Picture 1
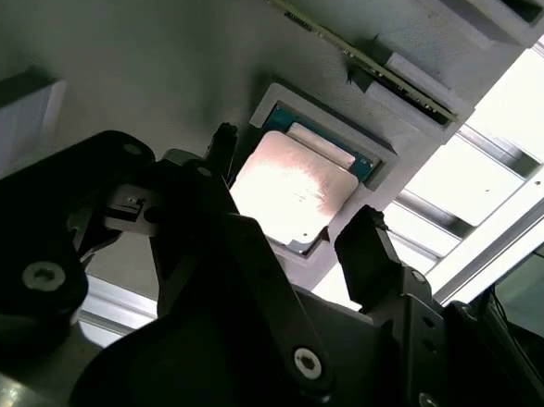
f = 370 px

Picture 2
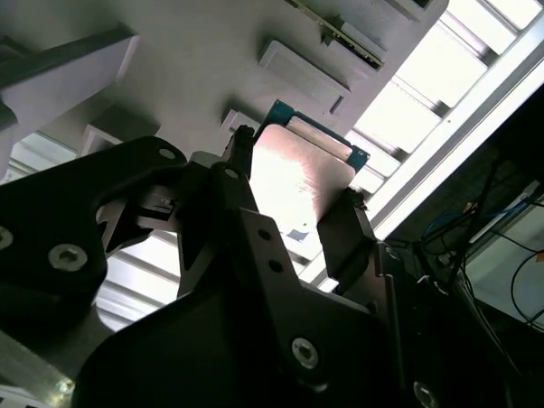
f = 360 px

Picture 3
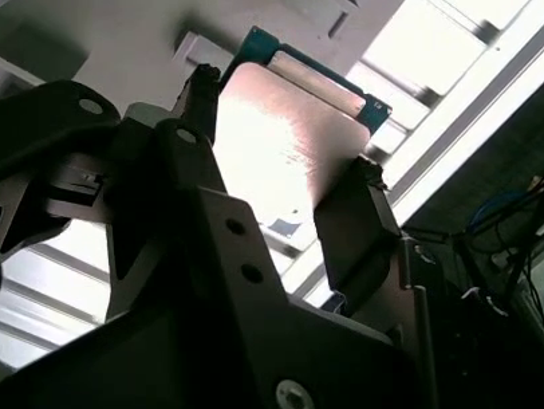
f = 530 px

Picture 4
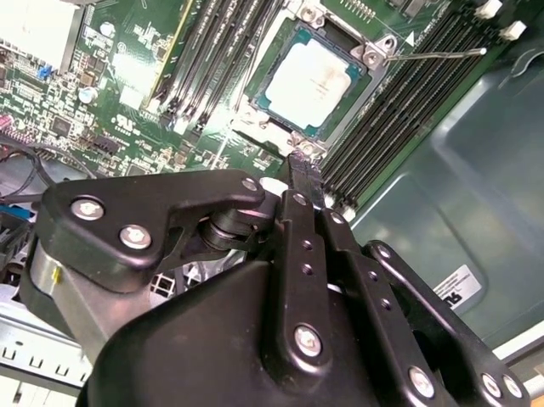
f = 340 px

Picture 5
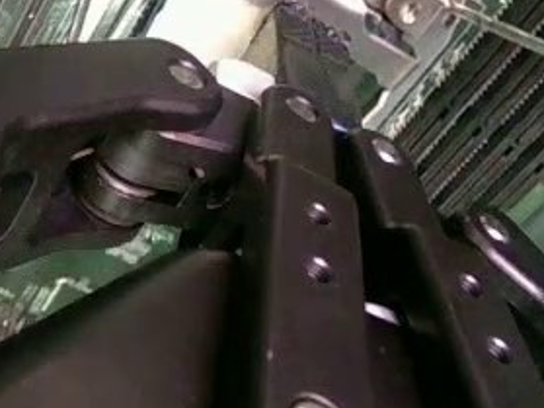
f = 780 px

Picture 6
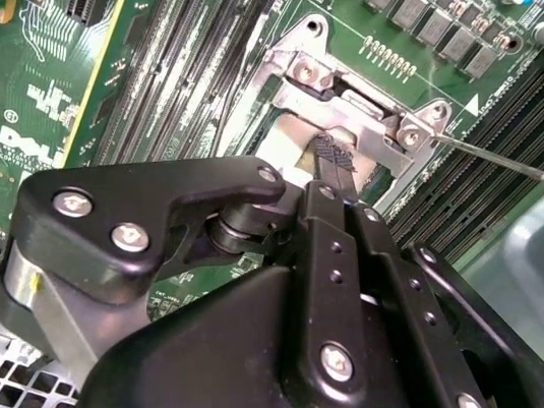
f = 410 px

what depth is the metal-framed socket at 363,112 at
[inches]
5.7 in
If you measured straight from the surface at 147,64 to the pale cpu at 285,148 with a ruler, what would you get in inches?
2.2 in
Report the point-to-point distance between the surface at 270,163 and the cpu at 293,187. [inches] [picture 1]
0.5 in
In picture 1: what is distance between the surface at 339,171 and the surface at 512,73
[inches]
3.1 in
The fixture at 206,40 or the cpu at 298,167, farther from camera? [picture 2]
The fixture
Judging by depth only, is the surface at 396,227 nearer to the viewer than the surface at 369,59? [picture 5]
Yep
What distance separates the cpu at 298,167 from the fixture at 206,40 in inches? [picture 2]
4.5 in
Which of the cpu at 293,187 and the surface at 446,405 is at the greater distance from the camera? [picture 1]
The cpu at 293,187
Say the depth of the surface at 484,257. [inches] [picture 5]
4.5 in
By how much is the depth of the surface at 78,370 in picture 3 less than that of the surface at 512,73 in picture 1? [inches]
3.2 in
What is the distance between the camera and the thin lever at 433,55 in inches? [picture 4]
8.0 in
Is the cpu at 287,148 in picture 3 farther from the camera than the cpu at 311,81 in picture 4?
Nope
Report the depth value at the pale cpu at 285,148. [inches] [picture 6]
5.9 in
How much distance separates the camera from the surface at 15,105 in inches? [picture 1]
4.6 in
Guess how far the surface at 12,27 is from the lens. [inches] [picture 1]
5.1 in
